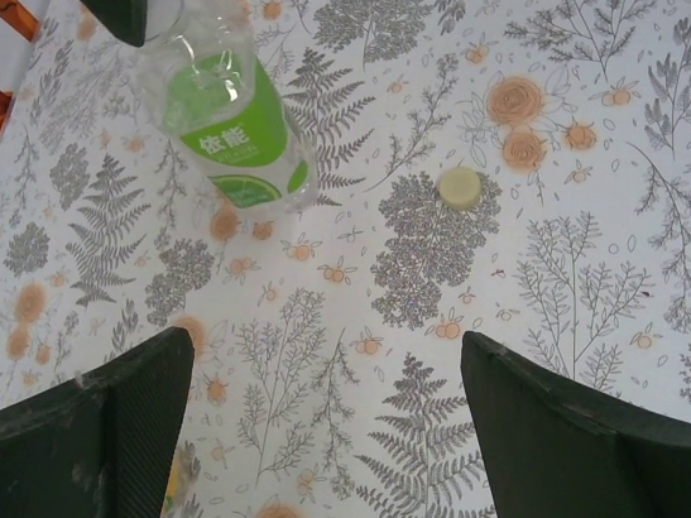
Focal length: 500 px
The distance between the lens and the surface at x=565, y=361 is 32.6 centimetres.
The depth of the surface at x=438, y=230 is 37.4 centimetres.
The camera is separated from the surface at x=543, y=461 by 9.9 centimetres.
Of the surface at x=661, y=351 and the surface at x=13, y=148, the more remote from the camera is the surface at x=13, y=148.
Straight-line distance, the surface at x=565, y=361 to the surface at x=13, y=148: 60.1 centimetres.
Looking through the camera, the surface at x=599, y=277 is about 33.3 centimetres away.
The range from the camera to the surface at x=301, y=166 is 32.3 centimetres.
